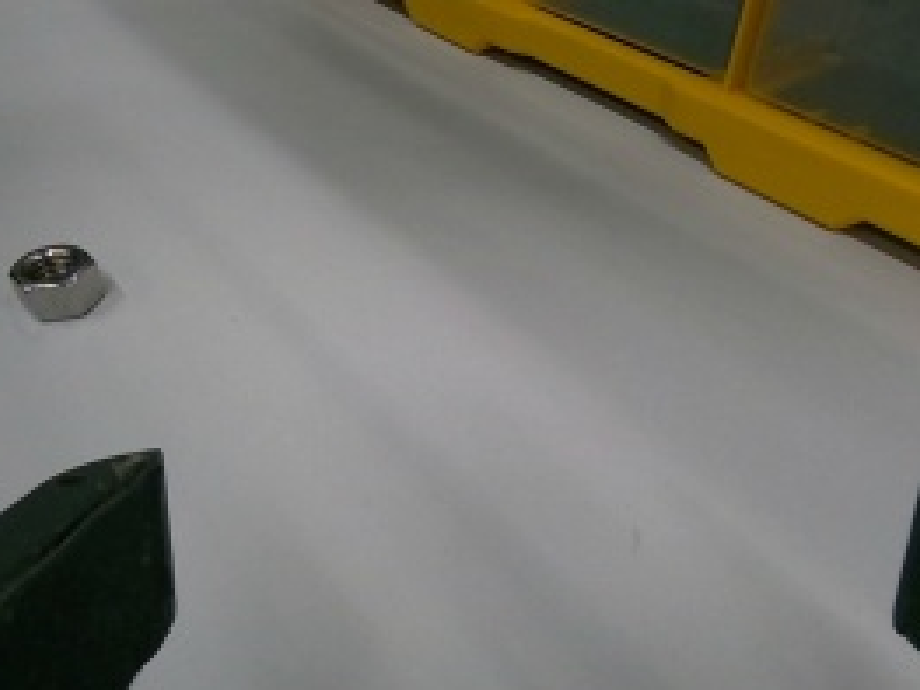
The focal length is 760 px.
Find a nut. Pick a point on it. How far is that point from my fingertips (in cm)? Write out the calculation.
Where the fingertips would meet: pixel (517, 465), depth ≈ 11.2 cm
Nut: pixel (57, 278), depth ≈ 21.5 cm
Ahead = object depth - fingertip depth = 21.5 - 11.2 = 10.3 cm
Right of the fingertips ≈ -12.2 cm
Down from the fingertips ≈ -4.7 cm
Distance = sqrt(ahead^2 + right^2 + down^2) = sqrt(10.3^2 + (-12.2)^2 + (-4.7)^2) = 16.6 cm
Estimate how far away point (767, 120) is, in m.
0.258
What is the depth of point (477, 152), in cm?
29.0
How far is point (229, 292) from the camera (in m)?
0.229
